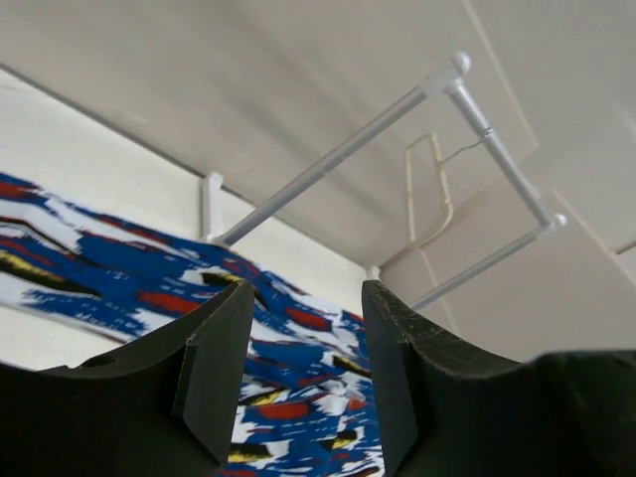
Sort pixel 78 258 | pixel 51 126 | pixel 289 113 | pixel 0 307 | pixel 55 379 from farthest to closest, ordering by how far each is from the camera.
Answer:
1. pixel 289 113
2. pixel 51 126
3. pixel 78 258
4. pixel 0 307
5. pixel 55 379

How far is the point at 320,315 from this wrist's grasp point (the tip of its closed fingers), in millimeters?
667

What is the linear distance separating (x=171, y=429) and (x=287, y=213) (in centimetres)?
86.6

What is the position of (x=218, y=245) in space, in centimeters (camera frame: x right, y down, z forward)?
(-16.9, 0.3, 64.3)

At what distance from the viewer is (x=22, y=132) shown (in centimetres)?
52.2

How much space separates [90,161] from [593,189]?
1.246 m

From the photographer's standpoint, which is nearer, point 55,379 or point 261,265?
point 55,379

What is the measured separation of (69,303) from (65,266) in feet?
0.161

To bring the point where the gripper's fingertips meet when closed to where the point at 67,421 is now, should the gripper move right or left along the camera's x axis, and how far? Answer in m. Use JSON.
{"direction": "left", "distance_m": 0.026}

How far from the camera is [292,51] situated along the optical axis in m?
0.643

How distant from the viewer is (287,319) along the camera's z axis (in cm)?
71.2

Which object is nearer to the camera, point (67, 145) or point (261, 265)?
point (67, 145)

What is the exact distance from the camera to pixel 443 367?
64mm

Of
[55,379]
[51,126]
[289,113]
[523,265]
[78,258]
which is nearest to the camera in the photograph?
[55,379]

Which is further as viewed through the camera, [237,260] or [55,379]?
[237,260]

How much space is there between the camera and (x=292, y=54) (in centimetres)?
64.6

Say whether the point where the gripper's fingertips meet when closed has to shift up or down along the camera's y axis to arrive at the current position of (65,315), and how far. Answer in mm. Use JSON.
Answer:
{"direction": "down", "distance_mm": 64}

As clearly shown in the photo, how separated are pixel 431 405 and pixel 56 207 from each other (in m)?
0.569

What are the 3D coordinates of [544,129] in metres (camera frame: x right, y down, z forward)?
(0.531, -0.272, 0.915)

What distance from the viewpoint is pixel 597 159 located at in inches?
40.18

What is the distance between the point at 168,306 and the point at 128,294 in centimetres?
5.6

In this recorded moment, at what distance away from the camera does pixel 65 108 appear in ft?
1.976

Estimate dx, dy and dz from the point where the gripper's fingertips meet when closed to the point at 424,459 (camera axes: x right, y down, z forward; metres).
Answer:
(0.025, 0.024, -0.078)

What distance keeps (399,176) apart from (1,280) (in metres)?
0.763

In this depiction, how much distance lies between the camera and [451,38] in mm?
687

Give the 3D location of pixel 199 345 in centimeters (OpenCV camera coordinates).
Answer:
(-2.7, 2.3, 8.7)

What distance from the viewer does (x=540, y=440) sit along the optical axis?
36 millimetres
